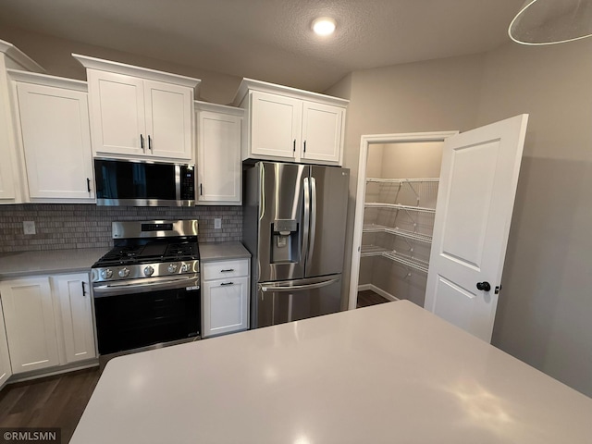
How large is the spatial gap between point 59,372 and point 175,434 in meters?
2.18

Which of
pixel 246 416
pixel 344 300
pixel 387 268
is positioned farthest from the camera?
pixel 387 268

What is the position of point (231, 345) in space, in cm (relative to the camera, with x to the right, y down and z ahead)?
(-24, 45, 92)

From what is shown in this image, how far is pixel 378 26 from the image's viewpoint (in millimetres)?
1781

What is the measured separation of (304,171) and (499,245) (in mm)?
1428

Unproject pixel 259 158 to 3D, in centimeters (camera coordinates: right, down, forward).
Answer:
(-32, -56, 223)

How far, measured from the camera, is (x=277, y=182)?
2.07m

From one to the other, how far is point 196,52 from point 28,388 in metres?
2.92

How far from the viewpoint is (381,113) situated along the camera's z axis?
240 centimetres

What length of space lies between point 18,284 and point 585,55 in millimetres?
3829

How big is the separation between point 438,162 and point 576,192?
1459mm

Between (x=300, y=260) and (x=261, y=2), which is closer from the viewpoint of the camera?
(x=261, y=2)

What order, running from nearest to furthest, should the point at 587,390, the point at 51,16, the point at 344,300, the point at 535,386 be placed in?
the point at 535,386 < the point at 587,390 < the point at 51,16 < the point at 344,300

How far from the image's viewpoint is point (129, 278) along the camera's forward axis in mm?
1886

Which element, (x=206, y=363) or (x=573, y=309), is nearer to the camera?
(x=206, y=363)

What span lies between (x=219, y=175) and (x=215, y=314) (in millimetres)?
1289

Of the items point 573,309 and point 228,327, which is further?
point 228,327

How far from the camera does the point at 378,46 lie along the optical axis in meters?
2.03

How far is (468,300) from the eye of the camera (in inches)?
68.7

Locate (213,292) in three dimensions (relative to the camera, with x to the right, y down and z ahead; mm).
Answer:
(-729, 623, 2213)

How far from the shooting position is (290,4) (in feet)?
5.24

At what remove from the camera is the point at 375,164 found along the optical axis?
359cm

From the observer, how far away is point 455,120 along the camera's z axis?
2211mm
